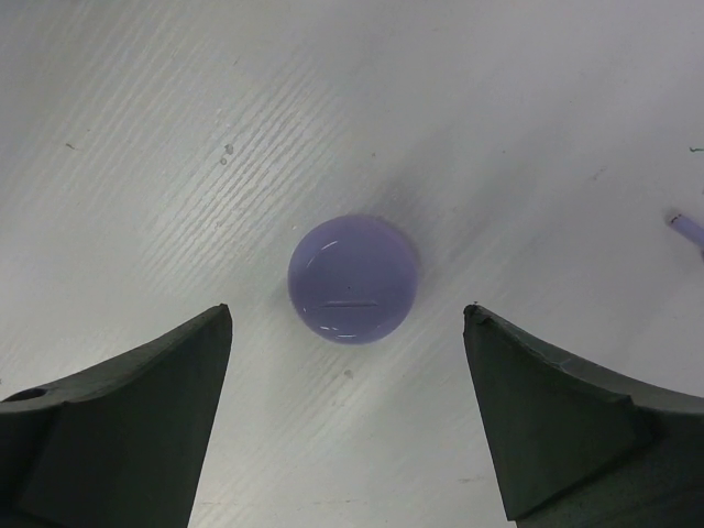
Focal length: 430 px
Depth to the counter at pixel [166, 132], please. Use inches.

6.7 in

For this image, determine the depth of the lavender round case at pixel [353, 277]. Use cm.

15.8 cm

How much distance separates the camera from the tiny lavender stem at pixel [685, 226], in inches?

6.2 in

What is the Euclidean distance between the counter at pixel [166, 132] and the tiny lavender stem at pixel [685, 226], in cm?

20.1 cm

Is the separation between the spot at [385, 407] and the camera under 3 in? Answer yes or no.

no

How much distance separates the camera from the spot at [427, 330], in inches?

7.0 in

